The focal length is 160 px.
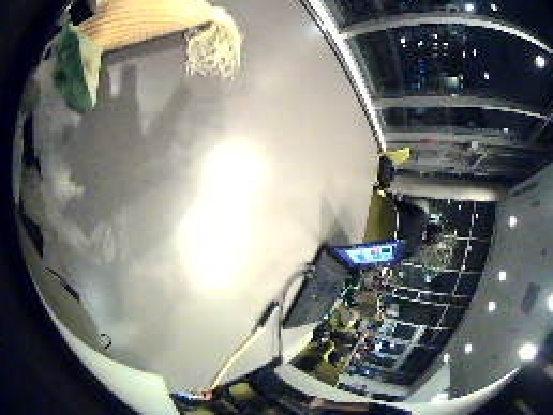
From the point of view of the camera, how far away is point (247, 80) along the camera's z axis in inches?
7.27

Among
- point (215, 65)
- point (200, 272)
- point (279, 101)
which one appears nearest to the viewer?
point (215, 65)

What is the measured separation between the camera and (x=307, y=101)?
0.281 m

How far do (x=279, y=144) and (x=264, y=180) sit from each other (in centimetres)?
6.9

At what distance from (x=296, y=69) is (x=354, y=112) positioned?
333 mm

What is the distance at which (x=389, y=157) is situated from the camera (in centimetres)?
167.3

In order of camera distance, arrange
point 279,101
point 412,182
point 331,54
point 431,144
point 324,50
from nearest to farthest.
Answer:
point 279,101
point 324,50
point 331,54
point 431,144
point 412,182

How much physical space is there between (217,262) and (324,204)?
0.300m

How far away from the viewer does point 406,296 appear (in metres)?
4.113

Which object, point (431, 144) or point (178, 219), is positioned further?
point (431, 144)

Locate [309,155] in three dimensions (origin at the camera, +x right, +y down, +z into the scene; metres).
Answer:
(0.071, -0.113, 0.329)

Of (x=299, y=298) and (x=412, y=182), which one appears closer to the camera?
(x=299, y=298)

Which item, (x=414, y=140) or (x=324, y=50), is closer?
(x=324, y=50)

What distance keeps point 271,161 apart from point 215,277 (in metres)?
0.200

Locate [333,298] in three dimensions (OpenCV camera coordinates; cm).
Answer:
(21.7, 38.9, 61.0)

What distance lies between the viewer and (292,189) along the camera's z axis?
31.5cm

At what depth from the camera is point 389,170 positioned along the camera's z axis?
5.283ft

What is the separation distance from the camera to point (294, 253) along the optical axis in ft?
1.205

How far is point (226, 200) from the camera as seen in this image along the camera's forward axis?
220 millimetres

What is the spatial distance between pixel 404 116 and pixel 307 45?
319.5 centimetres

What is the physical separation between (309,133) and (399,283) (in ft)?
21.149

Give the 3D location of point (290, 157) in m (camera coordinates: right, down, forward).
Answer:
(0.025, -0.093, 0.288)

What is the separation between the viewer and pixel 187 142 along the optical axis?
164 millimetres
